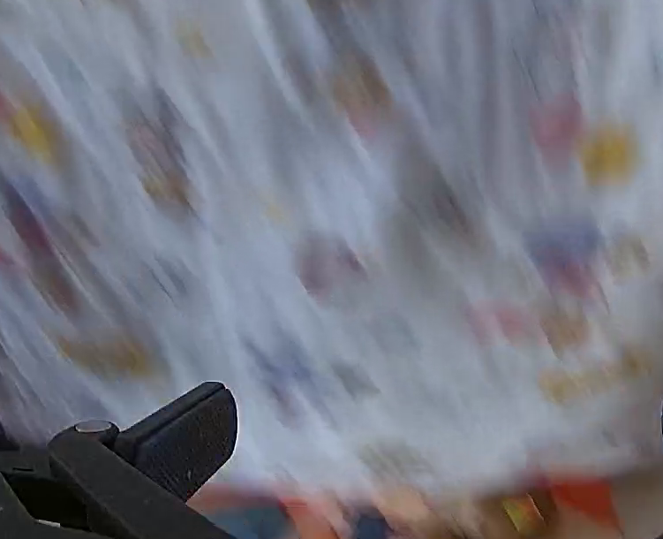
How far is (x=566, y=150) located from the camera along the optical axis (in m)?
0.29

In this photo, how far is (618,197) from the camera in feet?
0.99

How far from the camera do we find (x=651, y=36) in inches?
10.31

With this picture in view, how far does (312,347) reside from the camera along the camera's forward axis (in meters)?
0.37

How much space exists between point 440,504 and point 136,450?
446 millimetres

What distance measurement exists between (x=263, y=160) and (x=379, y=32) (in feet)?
0.28

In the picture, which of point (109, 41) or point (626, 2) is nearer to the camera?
point (626, 2)

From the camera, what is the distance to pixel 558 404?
1.267 ft

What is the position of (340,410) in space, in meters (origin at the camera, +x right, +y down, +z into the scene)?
(0.004, 0.085, 0.393)

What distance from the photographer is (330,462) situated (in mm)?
419

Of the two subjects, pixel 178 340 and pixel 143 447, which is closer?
pixel 143 447

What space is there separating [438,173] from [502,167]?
0.102 ft

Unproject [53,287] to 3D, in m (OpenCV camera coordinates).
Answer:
(-0.170, 0.013, 0.377)

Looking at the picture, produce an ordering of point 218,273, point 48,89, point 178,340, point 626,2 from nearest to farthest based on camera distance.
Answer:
point 626,2 → point 48,89 → point 218,273 → point 178,340

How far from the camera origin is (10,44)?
11.92 inches

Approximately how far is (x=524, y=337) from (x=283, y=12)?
0.703 ft

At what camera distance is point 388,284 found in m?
0.34

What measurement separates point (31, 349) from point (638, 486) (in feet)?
1.58

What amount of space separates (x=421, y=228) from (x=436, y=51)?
88 millimetres

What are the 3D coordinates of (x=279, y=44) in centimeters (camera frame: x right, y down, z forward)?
(-2.6, -10.3, 29.4)

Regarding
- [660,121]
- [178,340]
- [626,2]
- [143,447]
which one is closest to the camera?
[143,447]

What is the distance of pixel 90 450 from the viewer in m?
0.09

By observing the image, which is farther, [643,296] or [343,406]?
[343,406]
